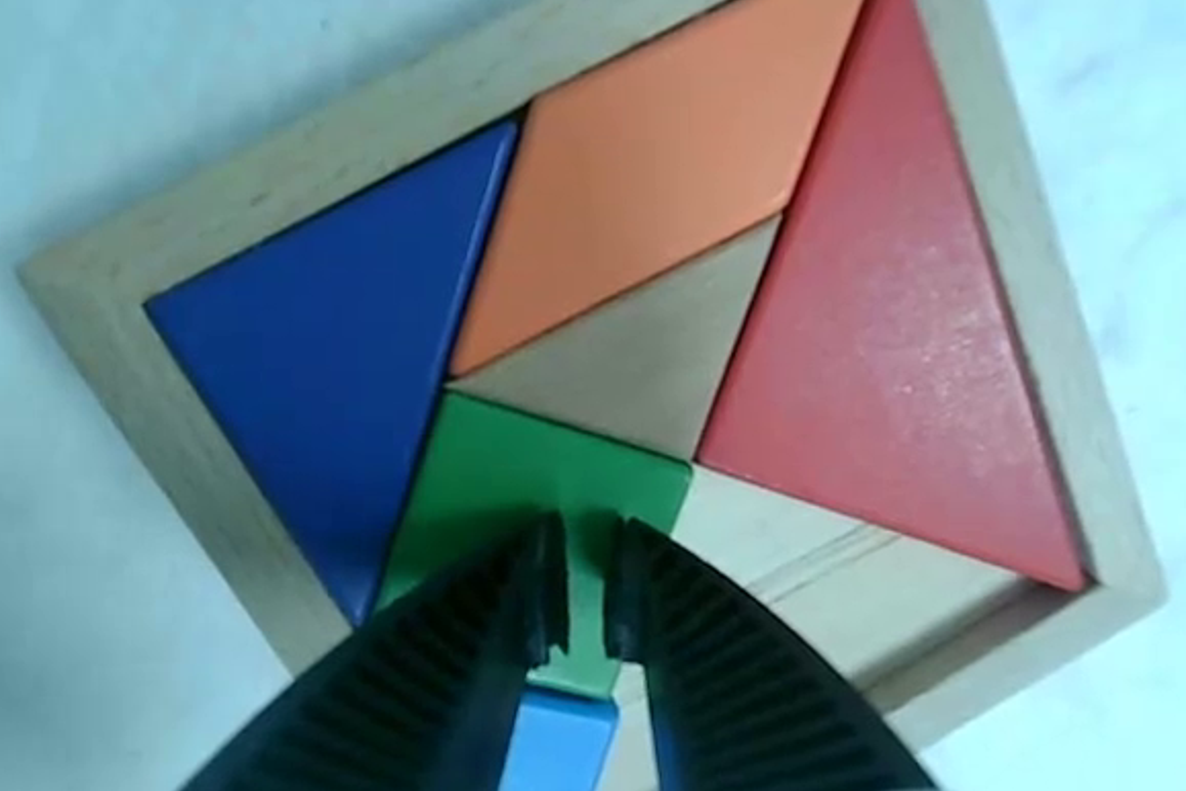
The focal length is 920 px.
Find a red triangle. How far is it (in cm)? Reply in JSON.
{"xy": [898, 353], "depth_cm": 13.0}
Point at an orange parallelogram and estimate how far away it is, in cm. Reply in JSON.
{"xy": [672, 138], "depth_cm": 11.6}
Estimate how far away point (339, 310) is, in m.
0.112
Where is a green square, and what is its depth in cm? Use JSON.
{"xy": [549, 476], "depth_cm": 12.1}
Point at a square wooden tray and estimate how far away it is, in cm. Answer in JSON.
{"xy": [242, 220], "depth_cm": 10.8}
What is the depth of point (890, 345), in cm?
12.9
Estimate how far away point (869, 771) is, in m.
0.085
